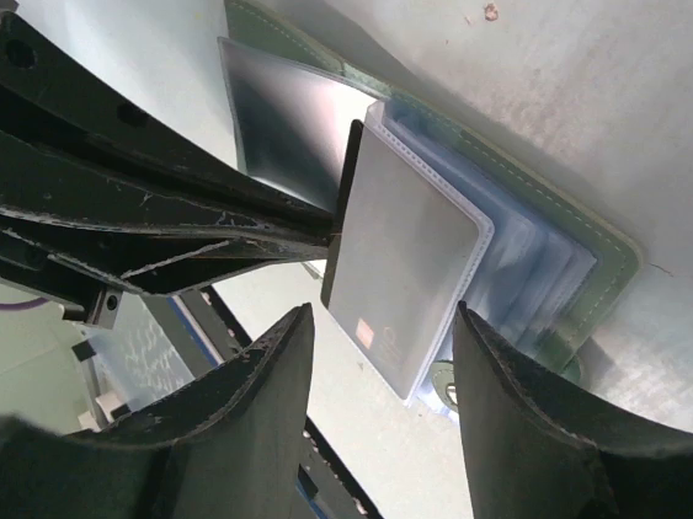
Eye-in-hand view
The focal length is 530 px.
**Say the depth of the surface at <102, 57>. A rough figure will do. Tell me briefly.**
The z-distance from the camera to the surface at <102, 57> is 34 cm.

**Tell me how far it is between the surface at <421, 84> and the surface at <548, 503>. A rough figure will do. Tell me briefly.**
Between the surface at <421, 84> and the surface at <548, 503>, the distance is 12 cm.

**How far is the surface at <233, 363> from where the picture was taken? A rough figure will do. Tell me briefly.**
The distance from the camera to the surface at <233, 363> is 10 cm.

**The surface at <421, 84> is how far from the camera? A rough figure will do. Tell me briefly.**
The estimated depth of the surface at <421, 84> from the camera is 15 cm.

